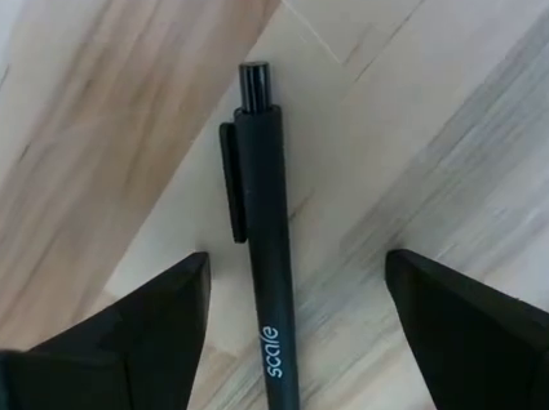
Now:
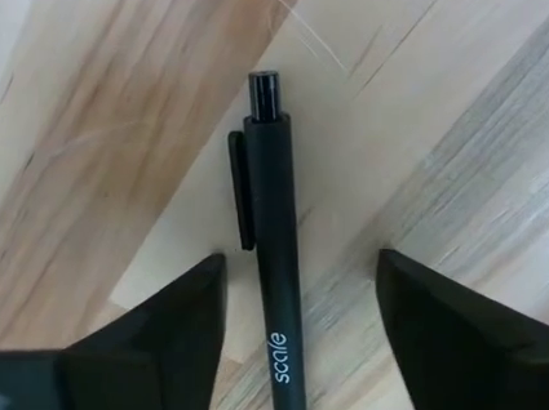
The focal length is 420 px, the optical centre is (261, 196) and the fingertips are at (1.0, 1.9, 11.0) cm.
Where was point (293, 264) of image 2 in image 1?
[285, 258]
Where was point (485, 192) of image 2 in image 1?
[484, 187]
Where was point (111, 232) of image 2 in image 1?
[106, 221]
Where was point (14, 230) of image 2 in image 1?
[12, 217]
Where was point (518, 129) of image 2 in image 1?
[518, 123]
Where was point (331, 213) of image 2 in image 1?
[325, 206]
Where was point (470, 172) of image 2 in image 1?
[469, 166]
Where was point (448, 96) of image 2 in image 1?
[445, 87]
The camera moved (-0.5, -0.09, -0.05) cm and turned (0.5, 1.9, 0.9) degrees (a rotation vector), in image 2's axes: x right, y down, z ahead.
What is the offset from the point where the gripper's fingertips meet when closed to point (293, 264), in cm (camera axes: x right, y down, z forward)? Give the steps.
Match in image 1: (285, 258)
Lens distortion: small
With the camera's turn undone = (285, 258) rotated by (-0.5, -1.9, -0.9) degrees = (272, 261)
Shift in x = 272 - 293 = -21 px
Pixels from centre = 272 - 261 = 11 px
Depth = (focal length * move right - pixels from centre * move ahead) / shift = (420 * (-0.5) - 11 * (-0.05)) / (-21) = (-210 - (-0.55)) / (-21) = -209.45 / (-21) = 10.0 cm
Right of the camera = (x - centre x) * depth / focal length = (293 - 261) * 10.0 / 420 = 0.8 cm
Down from the camera = (y - centre y) * depth / focal length = (264 - 196) * 10.0 / 420 = 1.6 cm
Offset = (right, down, depth) - fingertips = (0.8, 1.6, 10.0) - (1.0, 1.9, 11.0) = (-0.2, -0.3, -1.0) cm
Between the fingers? yes
